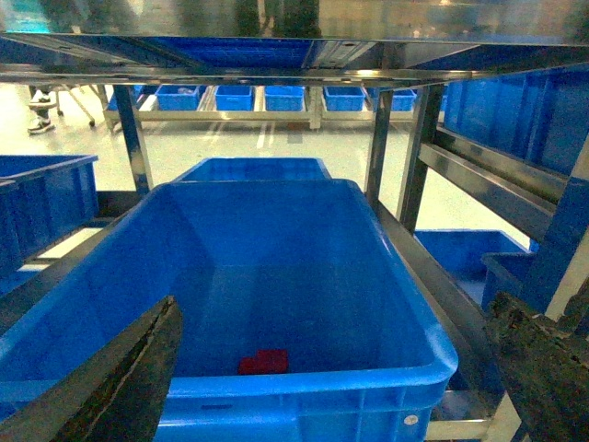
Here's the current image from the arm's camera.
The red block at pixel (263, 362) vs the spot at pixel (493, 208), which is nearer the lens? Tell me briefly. The red block at pixel (263, 362), I think.
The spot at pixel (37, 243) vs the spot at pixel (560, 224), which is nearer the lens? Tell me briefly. The spot at pixel (560, 224), I think.
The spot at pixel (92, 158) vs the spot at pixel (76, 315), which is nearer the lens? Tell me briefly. The spot at pixel (76, 315), I think.
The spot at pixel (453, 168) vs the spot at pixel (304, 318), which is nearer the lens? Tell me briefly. The spot at pixel (304, 318), I think.
